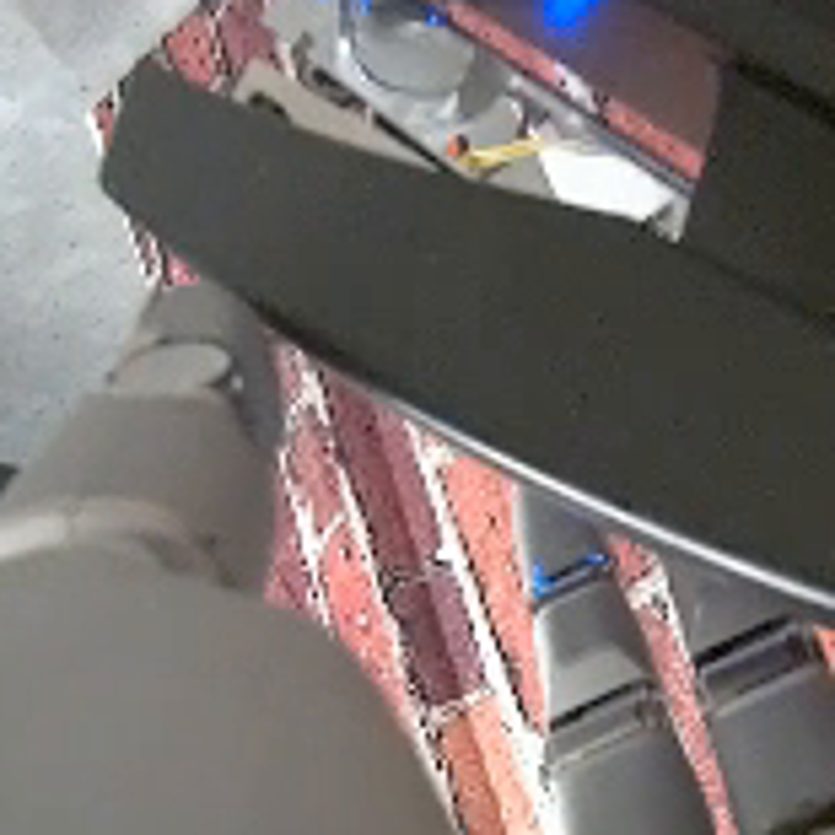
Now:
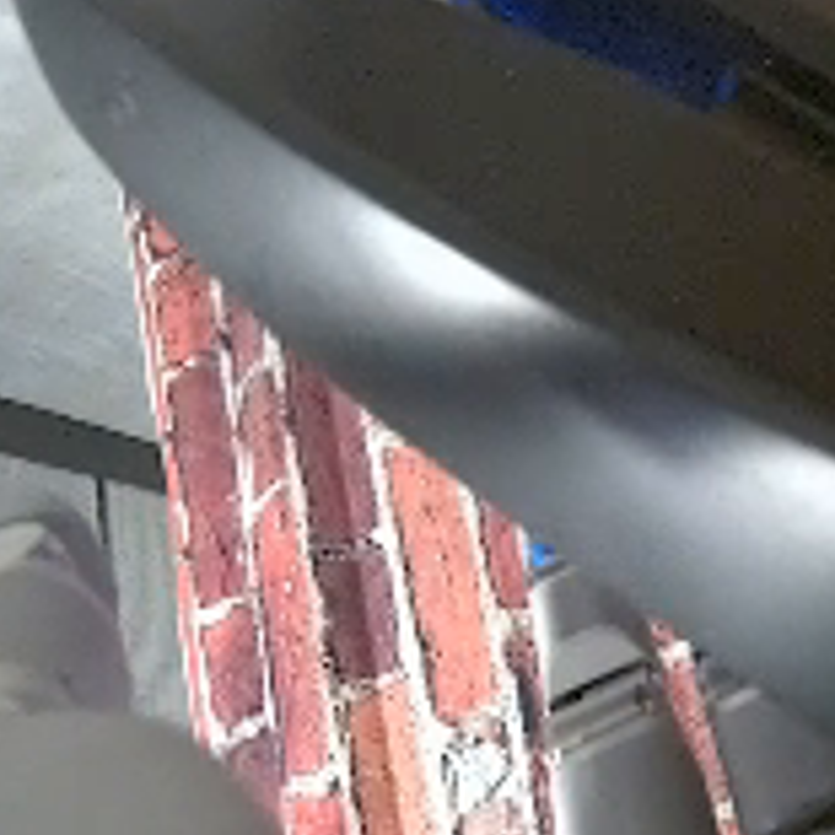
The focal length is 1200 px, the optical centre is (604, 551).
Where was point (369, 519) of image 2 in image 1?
[432, 540]
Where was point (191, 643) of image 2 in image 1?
hidden
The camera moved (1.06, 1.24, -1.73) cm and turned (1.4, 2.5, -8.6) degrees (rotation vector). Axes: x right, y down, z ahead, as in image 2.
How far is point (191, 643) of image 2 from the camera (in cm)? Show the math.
Match in image 1: hidden, so can't triangulate
Depth ≈ 90.8 cm
